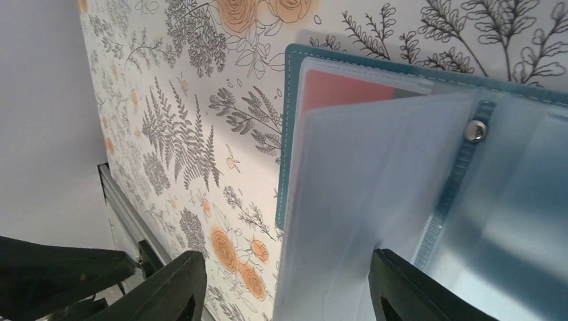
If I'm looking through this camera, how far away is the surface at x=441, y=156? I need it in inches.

3.5 inches.

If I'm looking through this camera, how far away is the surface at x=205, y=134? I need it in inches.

8.6 inches.

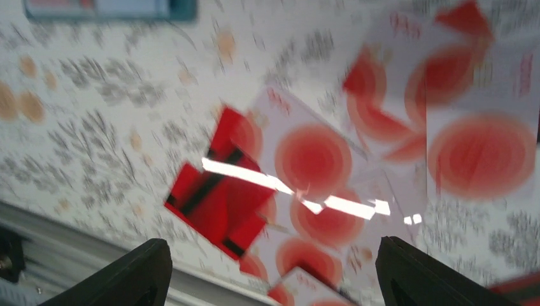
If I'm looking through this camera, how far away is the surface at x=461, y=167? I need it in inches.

6.5 inches.

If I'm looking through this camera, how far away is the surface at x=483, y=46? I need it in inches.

5.8 inches.

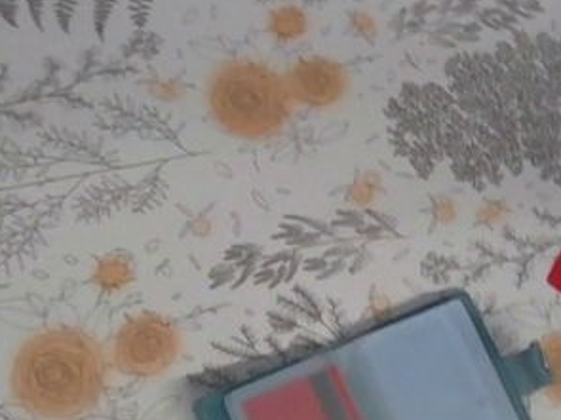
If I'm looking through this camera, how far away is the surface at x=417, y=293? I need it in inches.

16.7 inches.

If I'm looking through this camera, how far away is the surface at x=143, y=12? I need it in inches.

17.6 inches.

